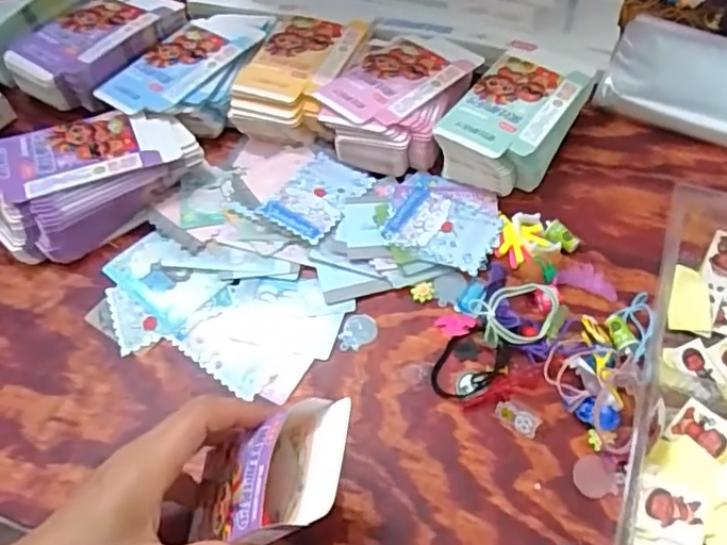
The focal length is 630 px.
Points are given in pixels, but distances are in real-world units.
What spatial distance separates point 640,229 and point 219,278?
1.148 ft

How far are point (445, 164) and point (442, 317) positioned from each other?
14.6cm

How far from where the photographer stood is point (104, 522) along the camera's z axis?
339 millimetres

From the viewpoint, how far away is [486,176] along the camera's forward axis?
0.522m

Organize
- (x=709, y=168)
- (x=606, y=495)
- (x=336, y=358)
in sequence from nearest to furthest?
1. (x=606, y=495)
2. (x=336, y=358)
3. (x=709, y=168)

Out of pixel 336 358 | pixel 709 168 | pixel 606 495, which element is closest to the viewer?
pixel 606 495

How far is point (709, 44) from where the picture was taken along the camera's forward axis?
60.2 centimetres

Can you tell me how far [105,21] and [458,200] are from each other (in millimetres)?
388

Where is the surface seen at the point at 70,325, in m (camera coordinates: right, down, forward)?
(-0.215, 0.037, 0.508)

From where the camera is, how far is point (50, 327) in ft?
1.671

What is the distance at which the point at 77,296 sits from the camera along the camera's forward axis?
522 millimetres

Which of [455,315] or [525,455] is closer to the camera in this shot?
[525,455]

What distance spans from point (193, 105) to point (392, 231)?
0.220 meters

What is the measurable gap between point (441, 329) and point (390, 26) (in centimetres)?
33.0

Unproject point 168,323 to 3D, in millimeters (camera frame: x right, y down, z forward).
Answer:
(-143, 36, 500)

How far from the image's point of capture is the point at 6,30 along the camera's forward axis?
0.628 metres

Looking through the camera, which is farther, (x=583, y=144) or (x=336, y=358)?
(x=583, y=144)

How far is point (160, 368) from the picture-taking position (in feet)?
1.593

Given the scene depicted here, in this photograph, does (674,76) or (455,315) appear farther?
(674,76)

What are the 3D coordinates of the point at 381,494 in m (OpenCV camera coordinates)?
(0.014, 0.141, 0.418)

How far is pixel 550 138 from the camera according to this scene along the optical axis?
51.0 cm

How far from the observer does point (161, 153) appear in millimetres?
545

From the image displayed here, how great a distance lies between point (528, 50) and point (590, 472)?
14.77 inches
